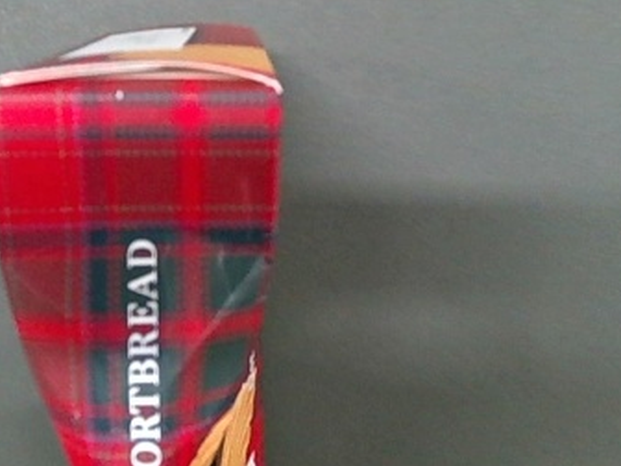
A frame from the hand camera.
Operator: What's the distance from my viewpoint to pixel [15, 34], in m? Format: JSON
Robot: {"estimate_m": 0.191}
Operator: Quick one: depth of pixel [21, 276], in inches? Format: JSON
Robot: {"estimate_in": 3.9}
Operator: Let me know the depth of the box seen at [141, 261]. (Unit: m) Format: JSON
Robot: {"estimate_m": 0.100}
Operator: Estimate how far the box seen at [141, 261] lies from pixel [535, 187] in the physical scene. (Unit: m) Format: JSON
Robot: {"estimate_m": 0.155}
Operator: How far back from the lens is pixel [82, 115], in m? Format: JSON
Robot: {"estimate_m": 0.094}
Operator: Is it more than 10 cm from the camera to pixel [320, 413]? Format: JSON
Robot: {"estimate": true}
